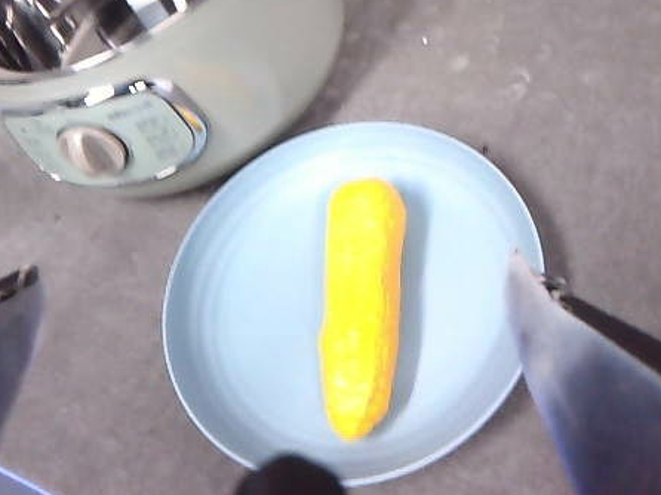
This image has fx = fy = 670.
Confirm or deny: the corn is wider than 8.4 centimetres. No
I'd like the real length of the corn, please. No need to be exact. The longest side of the corn is approximately 13 centimetres.
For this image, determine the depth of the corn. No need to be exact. In camera coordinates, the corn has a depth of 31 centimetres.
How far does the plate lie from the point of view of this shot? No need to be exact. In camera coordinates, the plate has a depth of 38 centimetres.
